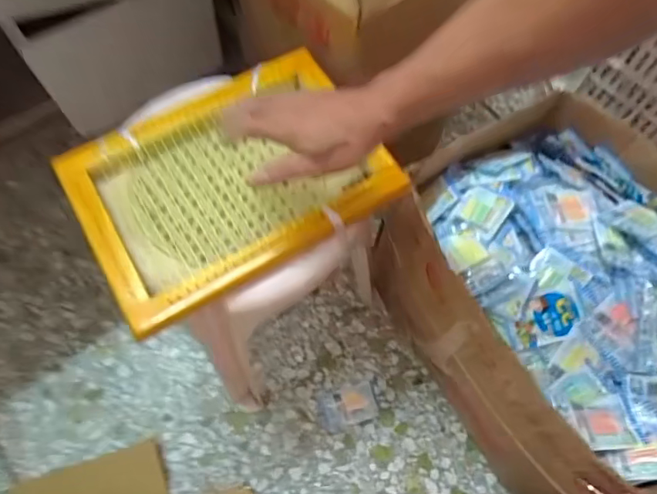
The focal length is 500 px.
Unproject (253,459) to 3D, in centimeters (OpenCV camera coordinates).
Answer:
(-13.6, 38.4, 89.6)

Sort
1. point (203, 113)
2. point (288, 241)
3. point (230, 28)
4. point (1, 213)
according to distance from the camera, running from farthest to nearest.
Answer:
point (230, 28) > point (1, 213) > point (203, 113) > point (288, 241)

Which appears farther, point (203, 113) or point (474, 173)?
point (474, 173)

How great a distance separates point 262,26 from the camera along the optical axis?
2.565ft

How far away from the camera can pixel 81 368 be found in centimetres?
95.6

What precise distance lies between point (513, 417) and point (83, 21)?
1.07 metres

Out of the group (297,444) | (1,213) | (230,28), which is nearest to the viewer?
(297,444)

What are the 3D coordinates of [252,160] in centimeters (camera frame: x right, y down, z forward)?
(-9.5, -10.9, 62.3)

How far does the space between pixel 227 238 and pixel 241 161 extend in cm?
10.7

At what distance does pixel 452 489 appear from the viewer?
34.98 inches

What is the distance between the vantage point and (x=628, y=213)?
69.3cm

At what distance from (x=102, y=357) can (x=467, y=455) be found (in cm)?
72.1

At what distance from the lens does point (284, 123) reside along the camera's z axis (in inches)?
17.21

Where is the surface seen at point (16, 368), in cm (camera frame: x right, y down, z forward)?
(-59.9, 23.3, 95.2)

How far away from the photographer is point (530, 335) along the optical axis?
0.62 metres

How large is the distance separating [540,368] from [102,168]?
59.1 cm

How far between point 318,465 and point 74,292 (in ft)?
1.97

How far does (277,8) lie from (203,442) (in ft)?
2.43

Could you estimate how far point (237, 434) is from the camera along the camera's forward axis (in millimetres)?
911

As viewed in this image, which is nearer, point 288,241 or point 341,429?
point 288,241

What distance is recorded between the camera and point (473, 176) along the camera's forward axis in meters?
0.72

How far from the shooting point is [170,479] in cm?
88.1

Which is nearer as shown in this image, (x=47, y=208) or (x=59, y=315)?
(x=59, y=315)
